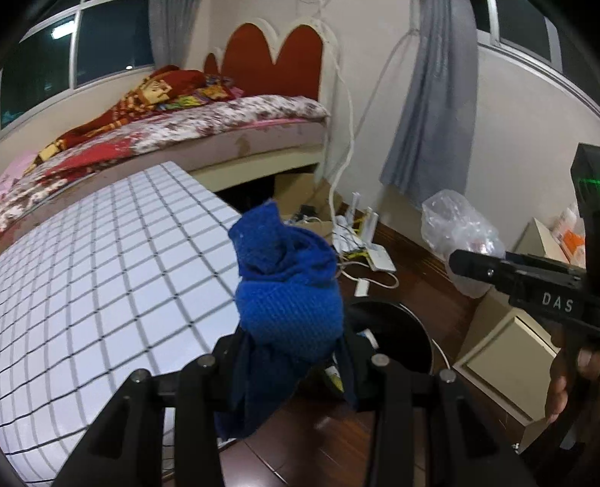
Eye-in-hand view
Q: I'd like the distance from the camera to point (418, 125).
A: Its depth is about 0.587 m.
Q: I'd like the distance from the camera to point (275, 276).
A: Its depth is about 0.095 m.
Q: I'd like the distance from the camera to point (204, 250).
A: Its depth is about 0.247 m.
